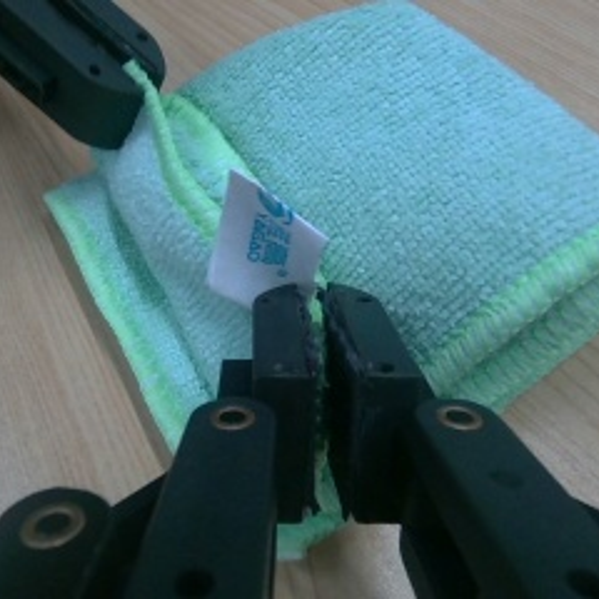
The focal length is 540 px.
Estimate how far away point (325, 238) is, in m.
0.09
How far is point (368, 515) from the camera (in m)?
0.08
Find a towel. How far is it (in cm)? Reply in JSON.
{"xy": [492, 218], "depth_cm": 10.8}
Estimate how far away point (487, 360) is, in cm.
10.0
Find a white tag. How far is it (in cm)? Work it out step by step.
Location: (268, 243)
Opposite edges: (219, 234), (321, 258)
Span in the image = sqrt((321 - 219)^2 + (258 - 234)^2) = 105 px
Physical span: about 1.8 cm
Distance = focal length * physical span / span in the image = 540 * 1.8 / 105 = 9.3 cm
